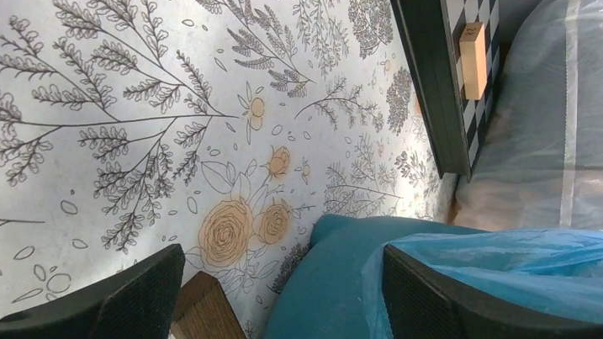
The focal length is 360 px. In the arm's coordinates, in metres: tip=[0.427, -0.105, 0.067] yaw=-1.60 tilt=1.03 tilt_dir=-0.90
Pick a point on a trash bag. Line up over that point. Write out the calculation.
Trash bag: at (563, 272)
Spot straight below the gripper: (196, 220)
Error right in the image ≈ 0.074 m
Error up in the image ≈ -0.011 m
Image right, in the arm's axes = (cos(yaw), sin(yaw)) = (cos(-1.60), sin(-1.60)) = (-0.029, -1.000)
Image up, in the arm's axes = (-sin(yaw), cos(yaw)) = (1.000, -0.029)
Move = error right × image right + error up × image up = 0.074 × (-0.029, -1.000) + (-0.011) × (1.000, -0.029) = (-0.013, -0.074) m
Target = tip + move = (0.427, -0.105) + (-0.013, -0.074) = (0.414, -0.179) m
Distance to move = √((-0.013)² + (-0.074)²) = 0.075 m
Lined up already (within 0.02 m)? 0.075 ≥ 0.02, so no
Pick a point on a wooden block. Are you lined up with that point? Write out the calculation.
Wooden block: at (207, 331)
Spot straight below the gripper: (196, 220)
Error right in the image ≈ -0.008 m, ignoring height (the point only appears right of the landing spot because of the viewpoint)
Error up in the image ≈ -0.054 m
Image right, in the arm's axes = (cos(yaw), sin(yaw)) = (cos(-1.60), sin(-1.60)) = (-0.029, -1.000)
Image up, in the arm's axes = (-sin(yaw), cos(yaw)) = (1.000, -0.029)
Move = error right × image right + error up × image up = -0.008 × (-0.029, -1.000) + (-0.054) × (1.000, -0.029) = (-0.054, 0.010) m
Target = tip + move = (0.427, -0.105) + (-0.054, 0.010) = (0.373, -0.095) m
Distance to move = √((-0.054)² + 0.010²) = 0.055 m
Lined up (within 0.02 m)? 0.055 ≥ 0.02, so no
